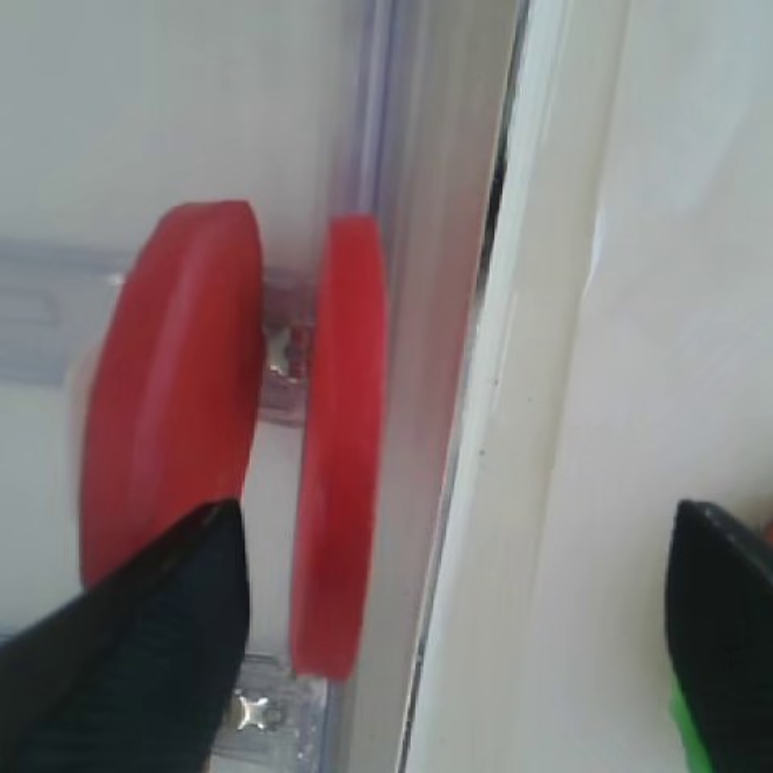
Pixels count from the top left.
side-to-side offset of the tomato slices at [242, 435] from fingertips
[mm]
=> 45 mm to the left
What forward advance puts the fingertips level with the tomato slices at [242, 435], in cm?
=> 4.7 cm
